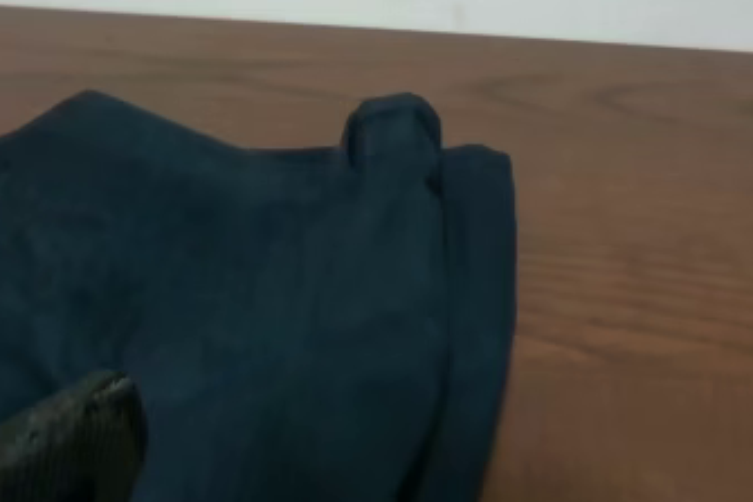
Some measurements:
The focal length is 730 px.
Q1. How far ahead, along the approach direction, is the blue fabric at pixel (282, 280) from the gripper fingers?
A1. 17.9 cm.

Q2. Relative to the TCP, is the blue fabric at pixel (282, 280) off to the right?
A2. Nope.

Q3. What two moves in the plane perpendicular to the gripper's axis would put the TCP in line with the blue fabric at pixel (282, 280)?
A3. Left: 8.5 cm, then down: 11.1 cm.

